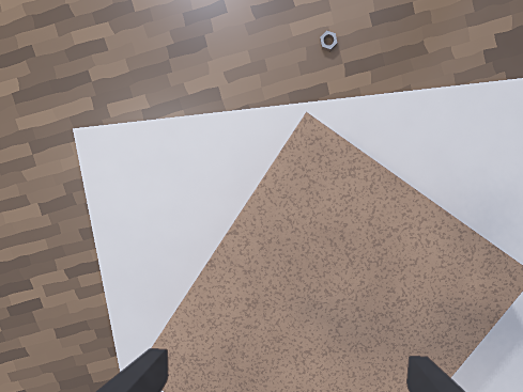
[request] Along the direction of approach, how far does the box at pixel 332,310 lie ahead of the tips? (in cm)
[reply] 11 centimeters
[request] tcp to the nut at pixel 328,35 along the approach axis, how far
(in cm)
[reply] 18 centimeters
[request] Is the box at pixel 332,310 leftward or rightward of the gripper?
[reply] Right
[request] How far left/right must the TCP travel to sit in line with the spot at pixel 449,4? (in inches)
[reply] 5 inches to the right
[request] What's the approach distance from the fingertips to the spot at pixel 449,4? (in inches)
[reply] 7 inches
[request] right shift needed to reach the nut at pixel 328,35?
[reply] Yes
